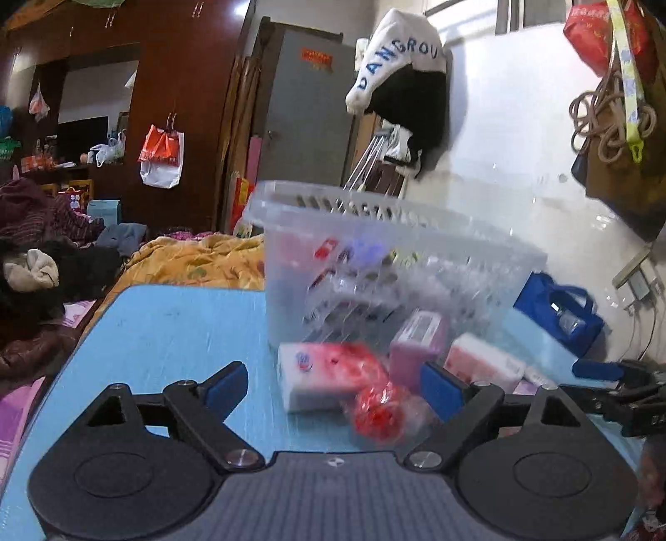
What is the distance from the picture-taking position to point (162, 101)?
1.67 meters

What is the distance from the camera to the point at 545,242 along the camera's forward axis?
736 millimetres

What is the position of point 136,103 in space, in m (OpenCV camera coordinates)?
(-1.439, -1.409, 1.609)

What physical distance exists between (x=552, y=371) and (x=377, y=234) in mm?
285

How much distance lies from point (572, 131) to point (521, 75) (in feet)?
1.08

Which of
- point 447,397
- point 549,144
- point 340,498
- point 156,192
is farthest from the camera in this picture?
point 156,192

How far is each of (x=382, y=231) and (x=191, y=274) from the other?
84.9 cm

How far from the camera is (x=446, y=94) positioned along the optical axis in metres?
1.14

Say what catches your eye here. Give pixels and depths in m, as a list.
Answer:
- white-and-red pack [325, 375]: 0.203 m
- yellow blanket [200, 258]: 1.020 m
- translucent white basket [396, 250]: 0.211 m
- blue table [167, 333]: 0.253 m
- pink box [418, 341]: 0.201 m

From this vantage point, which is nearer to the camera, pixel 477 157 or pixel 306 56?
pixel 477 157

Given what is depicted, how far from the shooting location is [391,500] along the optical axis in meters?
0.04

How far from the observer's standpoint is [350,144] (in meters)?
2.51

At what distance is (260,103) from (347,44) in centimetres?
97.2

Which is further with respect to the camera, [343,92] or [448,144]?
[343,92]

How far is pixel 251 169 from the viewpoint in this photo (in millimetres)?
2394

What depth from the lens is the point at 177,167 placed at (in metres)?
1.89

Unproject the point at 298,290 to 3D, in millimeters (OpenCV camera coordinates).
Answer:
(-25, -3, 222)

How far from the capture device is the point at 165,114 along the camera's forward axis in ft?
5.65
